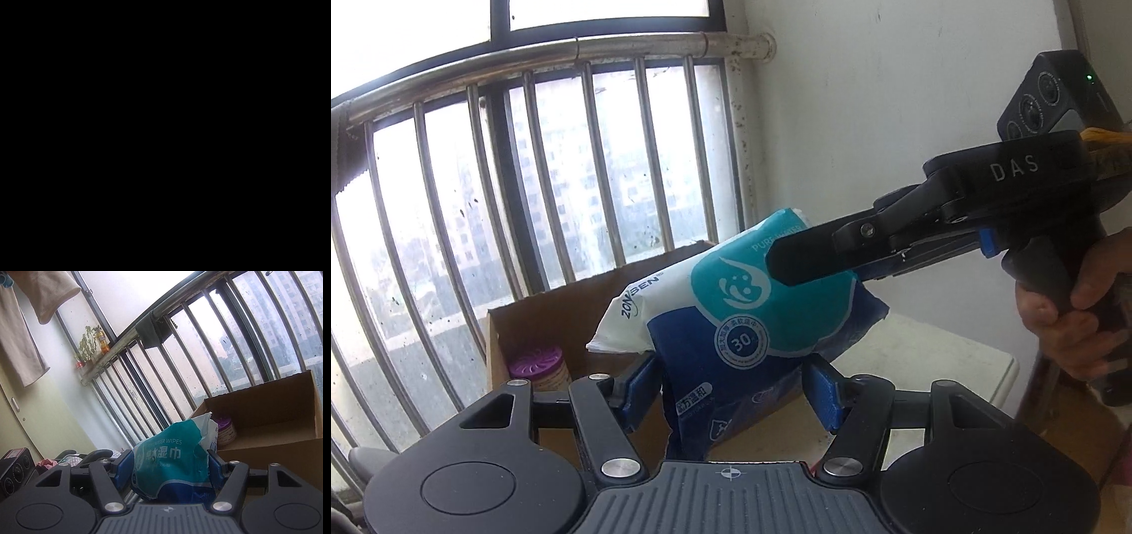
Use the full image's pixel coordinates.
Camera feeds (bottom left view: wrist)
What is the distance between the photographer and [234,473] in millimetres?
79

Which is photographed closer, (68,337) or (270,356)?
(270,356)

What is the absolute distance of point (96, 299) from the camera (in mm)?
1194

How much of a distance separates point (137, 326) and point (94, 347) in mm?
572

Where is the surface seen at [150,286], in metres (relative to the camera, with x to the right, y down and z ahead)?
(-0.069, -0.657, 0.912)

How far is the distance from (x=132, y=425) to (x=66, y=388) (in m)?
0.712

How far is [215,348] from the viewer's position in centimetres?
83.2

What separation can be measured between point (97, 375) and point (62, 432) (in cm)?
62.6

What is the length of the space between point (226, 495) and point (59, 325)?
203.8 centimetres

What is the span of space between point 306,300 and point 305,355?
0.768ft

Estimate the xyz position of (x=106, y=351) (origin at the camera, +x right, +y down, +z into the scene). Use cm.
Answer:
(-39.9, -36.4, 126.4)

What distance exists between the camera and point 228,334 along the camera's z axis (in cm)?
73.6

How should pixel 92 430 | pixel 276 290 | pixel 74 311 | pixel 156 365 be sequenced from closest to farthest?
pixel 276 290 → pixel 156 365 → pixel 74 311 → pixel 92 430

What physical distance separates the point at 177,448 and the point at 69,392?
168.7cm

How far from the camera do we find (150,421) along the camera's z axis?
135.0 centimetres

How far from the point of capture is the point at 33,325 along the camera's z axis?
129.8cm

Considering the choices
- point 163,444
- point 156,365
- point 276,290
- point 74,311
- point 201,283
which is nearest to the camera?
point 163,444

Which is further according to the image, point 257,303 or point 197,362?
point 197,362

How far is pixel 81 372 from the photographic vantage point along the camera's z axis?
1.616m

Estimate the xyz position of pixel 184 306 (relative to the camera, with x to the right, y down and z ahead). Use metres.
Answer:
(0.103, -0.445, 0.775)

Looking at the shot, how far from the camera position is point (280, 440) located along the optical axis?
13.13 inches

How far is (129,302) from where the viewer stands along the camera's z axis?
3.454 feet

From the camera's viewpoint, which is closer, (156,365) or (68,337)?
(156,365)
